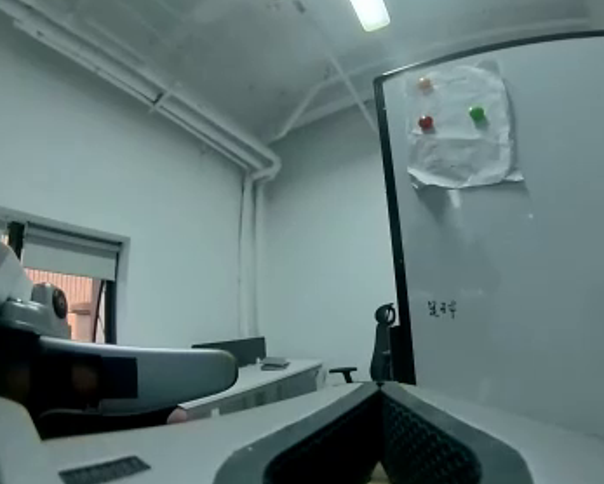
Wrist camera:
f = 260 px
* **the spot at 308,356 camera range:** 251.6 cm
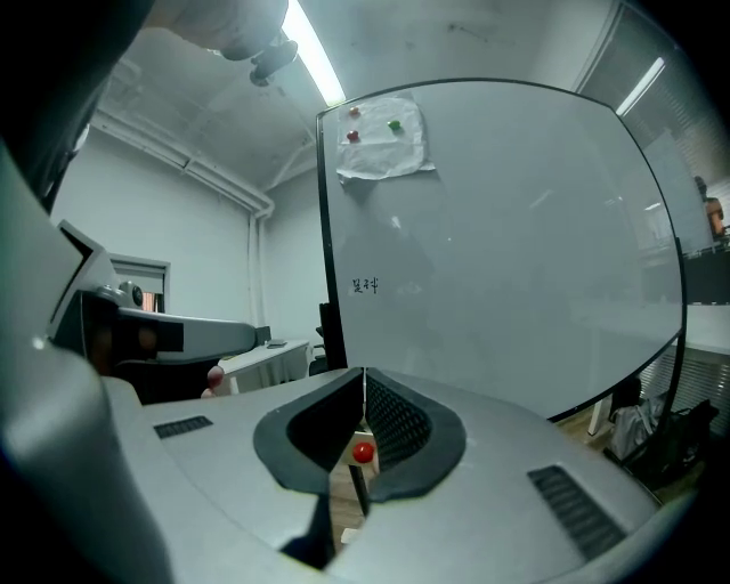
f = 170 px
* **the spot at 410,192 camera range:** 29.3 cm
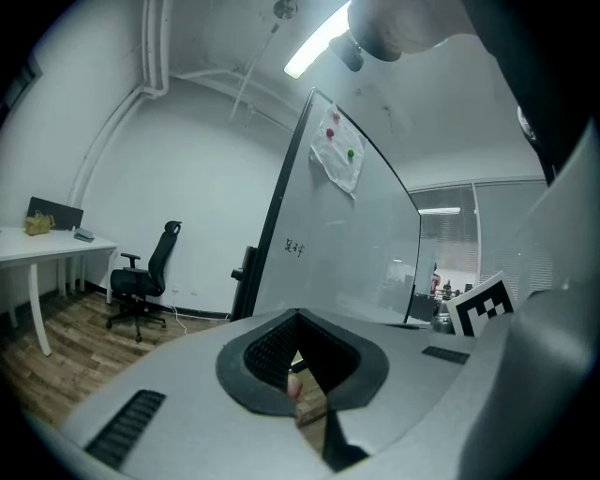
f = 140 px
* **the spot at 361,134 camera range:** 46.6 cm
